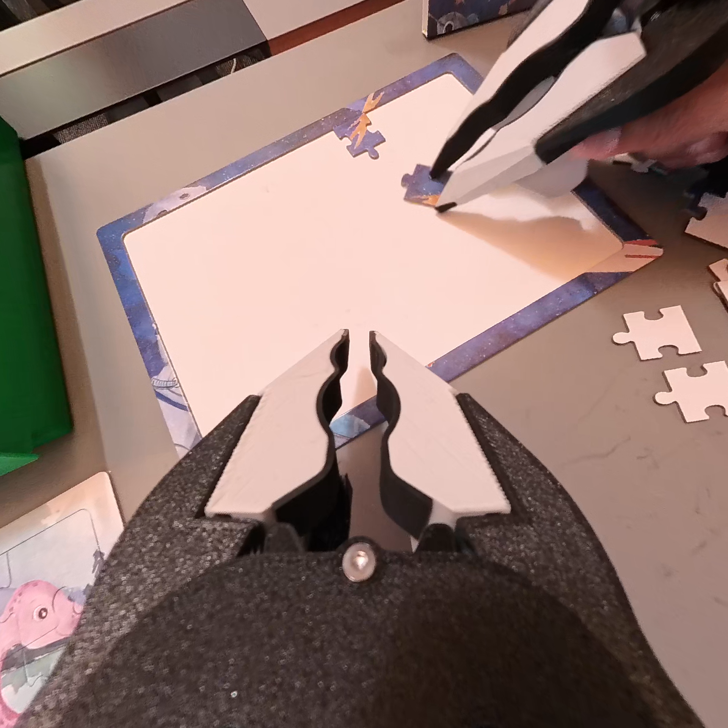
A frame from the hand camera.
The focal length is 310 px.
the depth at pixel 3,45 (inches)? 11.2 inches.
Say which is more distant from the camera: pixel 378,454 or pixel 165,514. Pixel 378,454.
Please report the distance between the lens and pixel 701,157. In inches, please. 6.3 inches.
Pixel 435,517 vs pixel 504,230: is the first one farther from the camera? No.
Give me the depth of pixel 549,309. In inches, please. 7.0 inches.
Estimate how far pixel 378,454 lies from pixel 165,514 in the physical scene. In inches, please. 4.4 inches.
